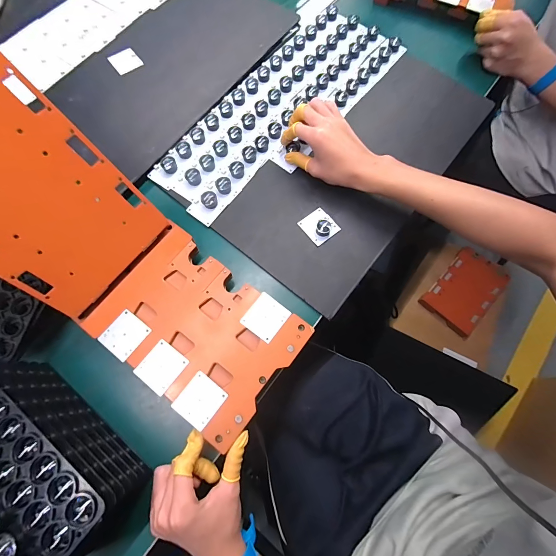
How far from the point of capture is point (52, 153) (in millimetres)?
299

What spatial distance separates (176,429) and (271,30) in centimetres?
66.7

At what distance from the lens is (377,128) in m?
0.51

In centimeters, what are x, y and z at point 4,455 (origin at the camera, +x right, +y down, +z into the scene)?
(-23.3, 15.1, 25.5)

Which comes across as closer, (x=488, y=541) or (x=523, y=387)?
(x=488, y=541)

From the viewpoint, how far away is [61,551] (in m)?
0.23

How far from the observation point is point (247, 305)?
1.223 feet

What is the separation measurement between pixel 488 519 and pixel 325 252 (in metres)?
0.39

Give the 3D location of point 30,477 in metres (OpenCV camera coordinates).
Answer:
(-0.206, 0.166, 0.249)

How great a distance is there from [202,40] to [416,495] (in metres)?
0.80

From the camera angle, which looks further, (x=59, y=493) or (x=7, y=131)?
(x=7, y=131)

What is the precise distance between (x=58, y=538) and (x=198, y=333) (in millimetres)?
202

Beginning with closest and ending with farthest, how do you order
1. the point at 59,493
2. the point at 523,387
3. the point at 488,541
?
the point at 59,493
the point at 488,541
the point at 523,387

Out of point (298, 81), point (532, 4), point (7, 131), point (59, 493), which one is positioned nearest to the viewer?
point (59, 493)

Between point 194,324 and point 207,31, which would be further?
point 207,31

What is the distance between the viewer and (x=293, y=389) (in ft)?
1.54

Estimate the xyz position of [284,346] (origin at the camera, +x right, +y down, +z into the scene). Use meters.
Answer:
(0.008, 0.082, 0.358)

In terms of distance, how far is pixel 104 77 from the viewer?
0.51 m

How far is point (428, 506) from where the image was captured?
1.326 feet

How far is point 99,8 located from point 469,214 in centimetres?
72.2

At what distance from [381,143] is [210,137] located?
279mm

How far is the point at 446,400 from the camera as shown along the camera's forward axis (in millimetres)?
824

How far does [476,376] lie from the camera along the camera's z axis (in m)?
0.86
